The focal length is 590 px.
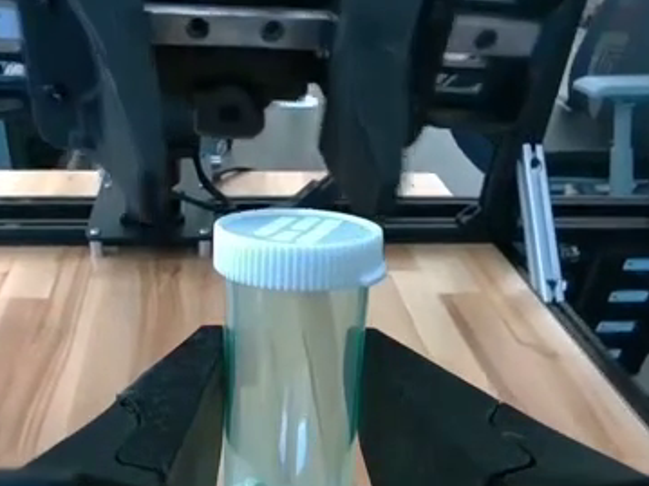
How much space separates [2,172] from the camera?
0.660m

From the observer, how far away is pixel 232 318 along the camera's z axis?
96mm

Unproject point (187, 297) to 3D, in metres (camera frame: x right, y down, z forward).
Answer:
(-0.121, 0.048, 0.503)

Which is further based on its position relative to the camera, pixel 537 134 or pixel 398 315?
pixel 537 134

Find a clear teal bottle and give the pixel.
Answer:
(291,398)

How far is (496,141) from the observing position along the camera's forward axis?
0.594 m

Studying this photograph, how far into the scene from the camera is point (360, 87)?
0.127m

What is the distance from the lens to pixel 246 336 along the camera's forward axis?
0.310 feet

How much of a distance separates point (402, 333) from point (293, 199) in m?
0.177

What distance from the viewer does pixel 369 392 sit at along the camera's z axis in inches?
3.73

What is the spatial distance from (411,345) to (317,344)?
39.9 cm

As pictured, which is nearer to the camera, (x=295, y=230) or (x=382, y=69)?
(x=295, y=230)

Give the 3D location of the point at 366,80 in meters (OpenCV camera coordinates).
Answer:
(0.008, -0.034, 0.127)

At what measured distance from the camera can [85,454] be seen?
0.189 feet

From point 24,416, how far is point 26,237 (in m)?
0.232

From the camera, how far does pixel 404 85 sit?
125mm
